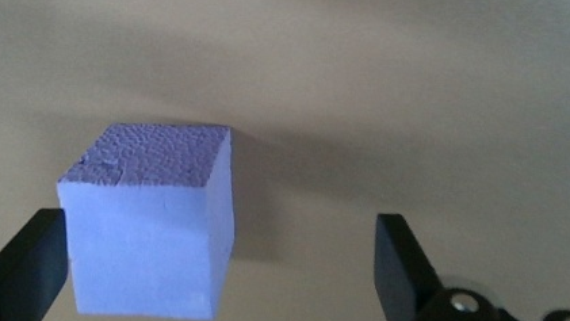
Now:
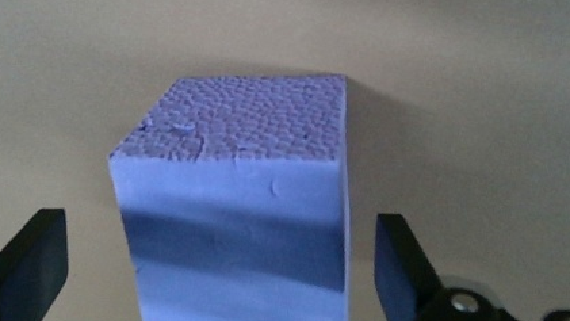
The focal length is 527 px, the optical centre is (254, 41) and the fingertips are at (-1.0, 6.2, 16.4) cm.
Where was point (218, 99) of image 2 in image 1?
[137, 142]
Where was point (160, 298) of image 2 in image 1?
[88, 281]
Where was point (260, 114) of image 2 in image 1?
[164, 154]
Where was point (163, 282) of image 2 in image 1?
[91, 270]
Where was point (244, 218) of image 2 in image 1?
[147, 225]
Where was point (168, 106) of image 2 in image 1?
[101, 146]
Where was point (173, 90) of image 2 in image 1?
[107, 133]
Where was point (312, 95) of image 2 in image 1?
[202, 141]
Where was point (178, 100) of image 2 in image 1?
[108, 142]
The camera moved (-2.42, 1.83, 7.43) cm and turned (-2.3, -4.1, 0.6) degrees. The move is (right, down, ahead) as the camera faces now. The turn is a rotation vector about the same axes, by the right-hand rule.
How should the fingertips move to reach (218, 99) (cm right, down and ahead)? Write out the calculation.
In image 1: (137, 142)
Lens distortion: small
Without the rotation = (137, 142) rotated by (2.3, 4.1, -0.6) degrees = (178, 120)
Shift in x = 178 - 218 = -40 px
Pixels from centre = 178 - 254 = -76 px
Depth = (focal length · move right - pixels from centre · move ahead) / shift = (527 · (-2.42) - (-76) · 7.43) / (-40) = (-1275.34 - (-564.68)) / (-40) = -710.66 / (-40) = 17.8 cm
Right of the camera = (x - centre x) · depth / focal length = (218 - 254) · 17.8 / 527 = -1.2 cm
Down from the camera = (y - centre y) · depth / focal length = (99 - 41) · 17.8 / 527 = 2.0 cm
Offset = (right, down, depth) - fingertips = (-1.2, 2.0, 17.8) - (-1.0, 6.2, 16.4) = (-0.2, -4.2, 1.4) cm
Is that point where the fingertips would close? no
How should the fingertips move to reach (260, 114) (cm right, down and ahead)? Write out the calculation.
In image 1: (164, 154)
Lens distortion: small
Without the rotation = (164, 154) rotated by (2.3, 4.1, -0.6) degrees = (204, 132)
Shift in x = 204 - 260 = -56 px
Pixels from centre = 204 - 254 = -50 px
Depth = (focal length · move right - pixels from centre · move ahead) / shift = (527 · (-2.42) - (-50) · 7.43) / (-56) = (-1275.34 - (-371.5)) / (-56) = -903.84 / (-56) = 16.1 cm
Right of the camera = (x - centre x) · depth / focal length = (260 - 254) · 16.1 / 527 = 0.2 cm
Down from the camera = (y - centre y) · depth / focal length = (114 - 41) · 16.1 / 527 = 2.2 cm
Offset = (right, down, depth) - fingertips = (0.2, 2.2, 16.1) - (-1.0, 6.2, 16.4) = (1.2, -4.0, -0.3) cm
Is that point where the fingertips would close? no
